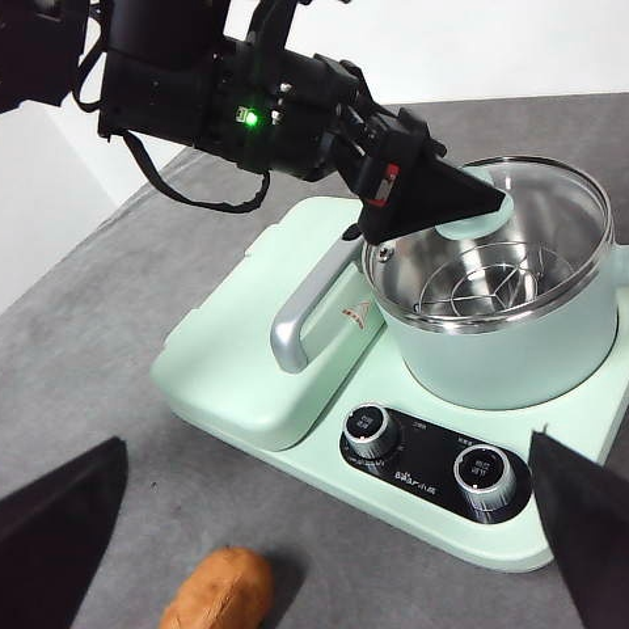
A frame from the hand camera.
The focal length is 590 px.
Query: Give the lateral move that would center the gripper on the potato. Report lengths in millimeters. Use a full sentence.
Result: The lateral move that lines the hand up with the potato is 71 millimetres left.
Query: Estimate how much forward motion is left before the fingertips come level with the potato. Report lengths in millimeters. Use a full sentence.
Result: Moving straight along its axis, the tool tip reaches the level of the potato after 189 millimetres.
